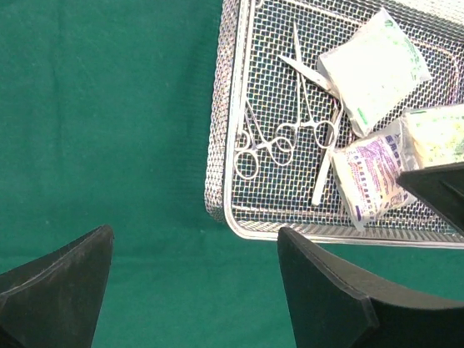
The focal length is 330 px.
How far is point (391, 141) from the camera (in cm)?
35.2
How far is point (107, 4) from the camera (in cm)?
27.0
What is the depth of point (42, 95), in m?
0.260
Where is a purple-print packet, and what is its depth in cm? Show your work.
Pixel: (366, 167)
Opposite edges: (361, 139), (395, 208)
Size in pixels = sqrt((395 - 361)^2 + (208 - 139)^2) = 77 px
Physical size ≈ 8.2 cm
Depth = focal length * physical size / size in pixels = 330 * 8.2 / 77 = 35.1 cm
